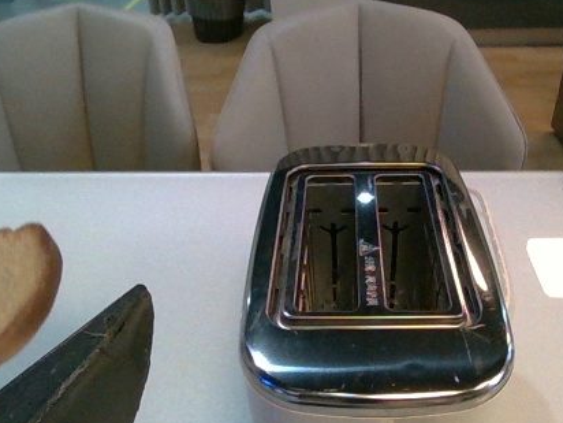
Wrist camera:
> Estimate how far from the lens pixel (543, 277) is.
58.2 cm
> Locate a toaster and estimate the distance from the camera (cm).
(373, 370), 27.0 cm
